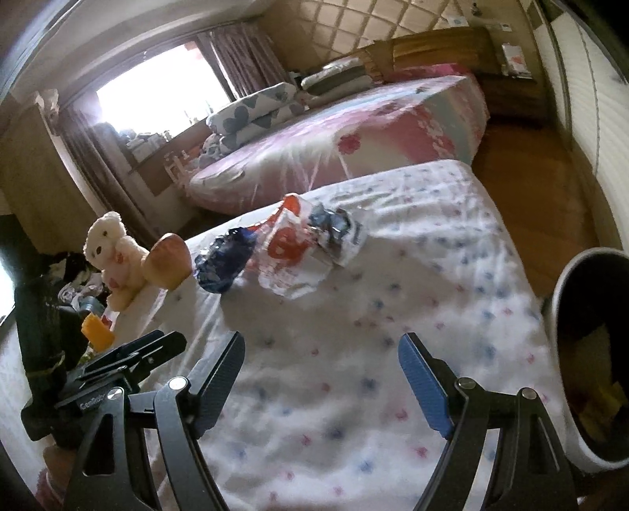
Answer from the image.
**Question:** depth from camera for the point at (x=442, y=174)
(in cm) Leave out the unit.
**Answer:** 25.6

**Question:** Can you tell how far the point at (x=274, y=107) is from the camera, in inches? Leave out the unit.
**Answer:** 56.2

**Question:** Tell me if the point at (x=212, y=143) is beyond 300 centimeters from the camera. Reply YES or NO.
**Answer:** NO

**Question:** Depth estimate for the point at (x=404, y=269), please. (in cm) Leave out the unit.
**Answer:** 18.5

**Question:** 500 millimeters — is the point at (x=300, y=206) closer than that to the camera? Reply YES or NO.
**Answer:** YES

